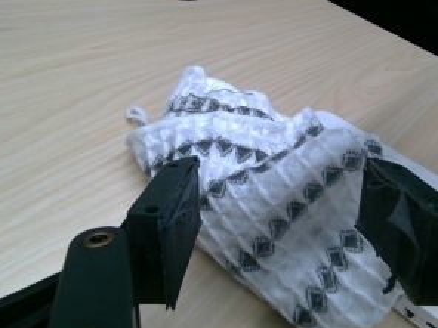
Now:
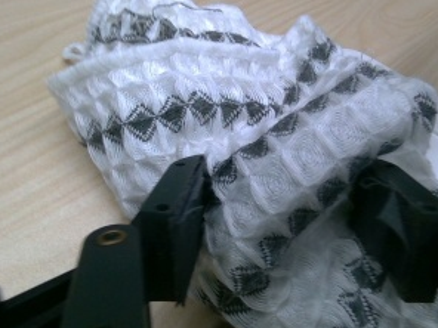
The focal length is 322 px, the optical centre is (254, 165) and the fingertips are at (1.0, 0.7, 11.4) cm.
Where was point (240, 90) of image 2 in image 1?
[252, 142]
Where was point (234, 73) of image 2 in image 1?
[251, 132]
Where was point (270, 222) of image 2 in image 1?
[255, 225]
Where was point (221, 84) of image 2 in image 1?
[240, 137]
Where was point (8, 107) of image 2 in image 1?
[87, 144]
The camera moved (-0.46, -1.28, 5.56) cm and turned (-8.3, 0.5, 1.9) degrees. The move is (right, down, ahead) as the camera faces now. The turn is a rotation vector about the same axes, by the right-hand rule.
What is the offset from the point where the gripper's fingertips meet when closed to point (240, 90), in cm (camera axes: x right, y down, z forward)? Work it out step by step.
In image 1: (252, 142)
Lens distortion: small
Without the rotation = (252, 142) rotated by (8.3, -0.5, -1.9) degrees = (248, 94)
Shift in x = 248 - 240 = 8 px, too small to triangulate
Depth by eye ≈ 10.4 cm
Right of the camera = (x - centre x) * depth / focal length = (240 - 254) * 10.4 / 322 = -0.5 cm
Down from the camera = (y - centre y) * depth / focal length = (90 - 165) * 10.4 / 322 = -2.4 cm
From the fingertips = (right, down, depth) - fingertips = (-0.5, -2.4, 10.4) - (1.0, 0.7, 11.4) = (-1.5, -3.1, -1.0) cm
Between the fingers? no
